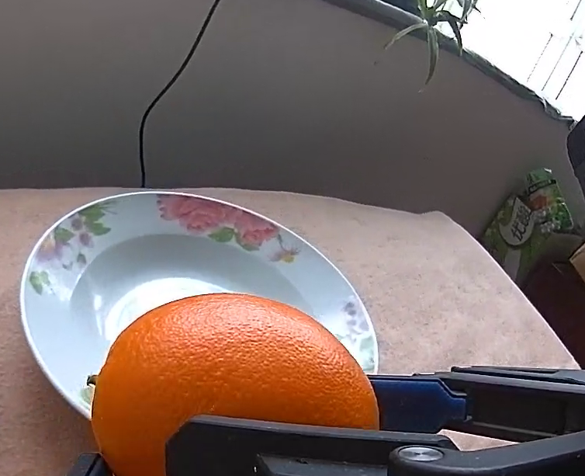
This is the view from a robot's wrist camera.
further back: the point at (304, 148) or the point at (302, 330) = point at (304, 148)
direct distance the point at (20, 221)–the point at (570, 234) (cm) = 90
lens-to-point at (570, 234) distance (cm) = 82
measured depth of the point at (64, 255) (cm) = 22
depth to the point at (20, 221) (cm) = 26
